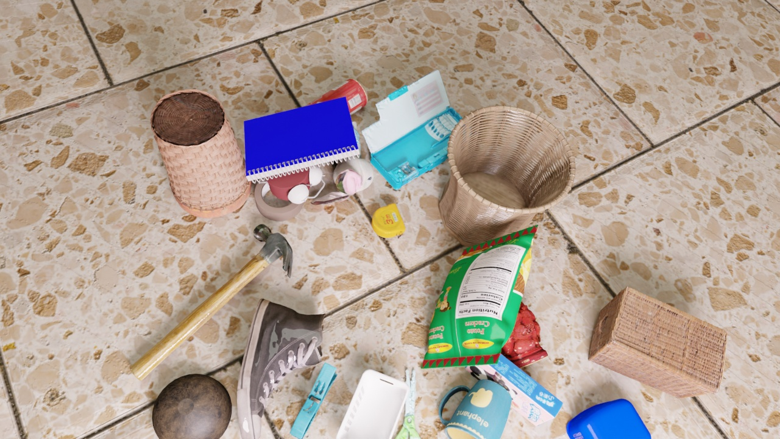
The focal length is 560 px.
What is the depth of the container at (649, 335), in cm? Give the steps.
Opposite edges: (597, 319), (723, 372)
True size ≈ 23.8 cm
Apparent size = sqrt((723 - 597)^2 + (372 - 319)^2) = 137 px
Depth = focal length * true size / apparent size = 560 * 23.8 / 137 = 97.3 cm
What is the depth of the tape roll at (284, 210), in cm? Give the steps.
Opposite edges: (254, 187), (299, 213)
True size ≈ 9.9 cm
Apparent size = sqrt((299 - 254)^2 + (213 - 187)^2) = 52 px
Depth = focal length * true size / apparent size = 560 * 9.9 / 52 = 106.6 cm
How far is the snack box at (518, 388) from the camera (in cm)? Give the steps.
Opposite edges: (486, 364), (553, 418)
True size ≈ 14.3 cm
Apparent size = sqrt((553 - 486)^2 + (418 - 364)^2) = 86 px
Depth = focal length * true size / apparent size = 560 * 14.3 / 86 = 93.1 cm
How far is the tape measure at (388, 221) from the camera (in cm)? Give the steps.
Opposite edges: (381, 207), (392, 237)
True size ≈ 6.2 cm
Apparent size = sqrt((392 - 381)^2 + (237 - 207)^2) = 32 px
Depth = focal length * true size / apparent size = 560 * 6.2 / 32 = 108.5 cm
